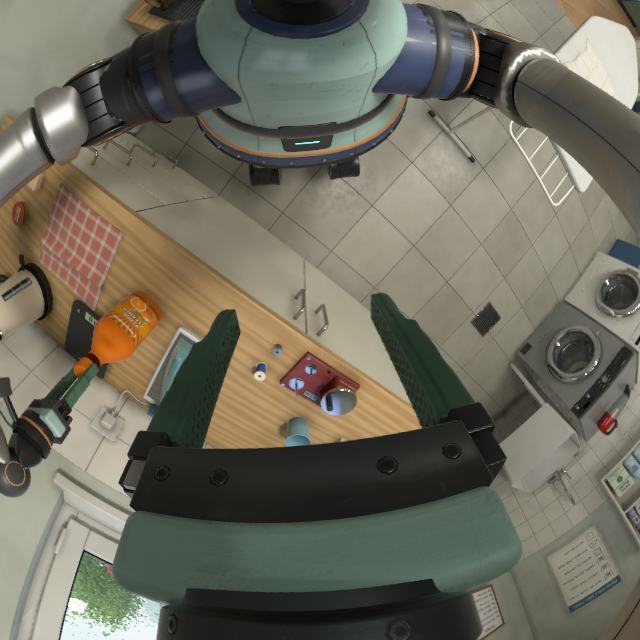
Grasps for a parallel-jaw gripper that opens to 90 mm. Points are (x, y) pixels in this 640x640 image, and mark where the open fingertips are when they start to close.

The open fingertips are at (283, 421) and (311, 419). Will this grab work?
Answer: No

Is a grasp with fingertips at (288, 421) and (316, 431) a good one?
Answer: Yes

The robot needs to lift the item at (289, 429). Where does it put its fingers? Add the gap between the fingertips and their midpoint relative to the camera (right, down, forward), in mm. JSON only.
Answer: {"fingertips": [[284, 428], [311, 427]], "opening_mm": 75, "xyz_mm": [-62, 300, 737]}

